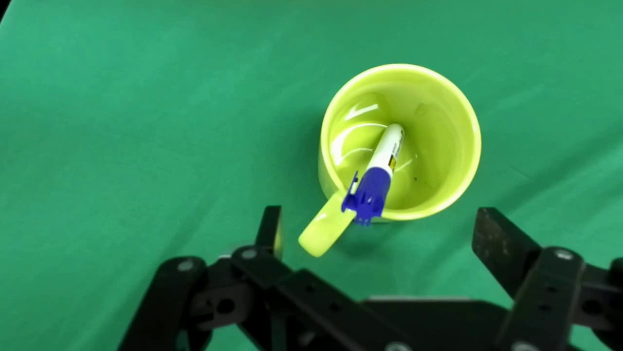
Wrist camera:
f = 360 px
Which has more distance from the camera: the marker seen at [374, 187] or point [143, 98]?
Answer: point [143, 98]
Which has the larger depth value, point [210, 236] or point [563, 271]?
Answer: point [210, 236]
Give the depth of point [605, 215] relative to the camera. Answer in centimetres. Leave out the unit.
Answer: 28.7
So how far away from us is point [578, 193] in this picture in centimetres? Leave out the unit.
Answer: 28.9
